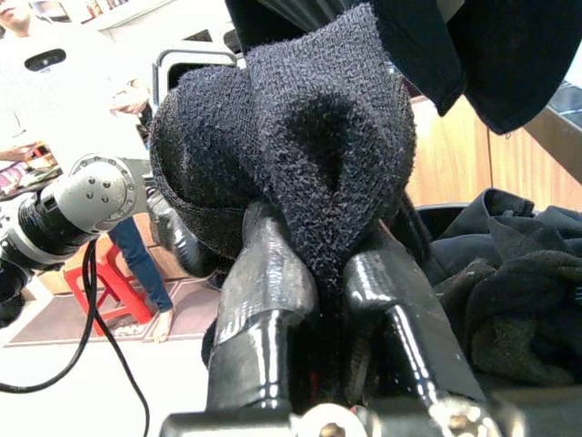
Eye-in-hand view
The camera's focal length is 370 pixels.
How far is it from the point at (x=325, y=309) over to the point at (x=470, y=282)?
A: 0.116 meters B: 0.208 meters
B
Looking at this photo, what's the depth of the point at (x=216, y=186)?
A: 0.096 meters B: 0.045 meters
A
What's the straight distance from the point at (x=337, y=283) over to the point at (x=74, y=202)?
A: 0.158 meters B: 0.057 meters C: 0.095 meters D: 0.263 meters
D
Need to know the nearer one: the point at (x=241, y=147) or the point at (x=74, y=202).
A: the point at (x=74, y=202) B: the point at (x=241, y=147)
B
